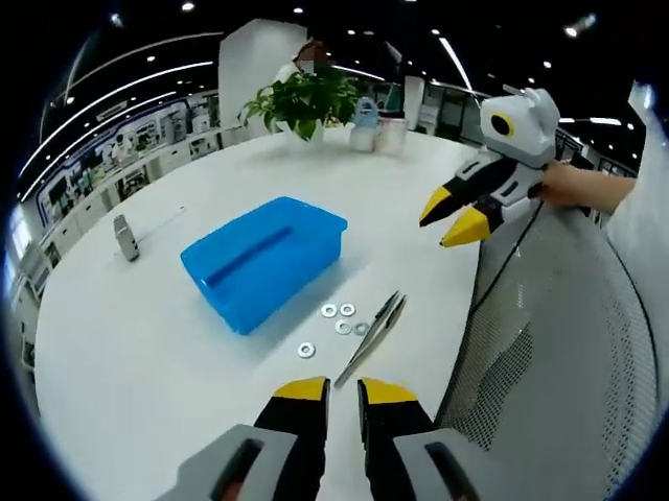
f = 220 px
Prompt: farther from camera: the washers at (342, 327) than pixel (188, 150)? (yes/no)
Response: No.

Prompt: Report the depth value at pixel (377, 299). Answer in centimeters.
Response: 23.1 cm.

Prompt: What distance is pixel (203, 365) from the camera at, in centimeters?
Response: 16.2 cm.

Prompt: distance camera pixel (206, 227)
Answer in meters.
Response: 0.330 m.

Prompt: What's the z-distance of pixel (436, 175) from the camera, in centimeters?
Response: 55.6 cm.

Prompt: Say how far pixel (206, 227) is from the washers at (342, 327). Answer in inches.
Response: 12.1 in.

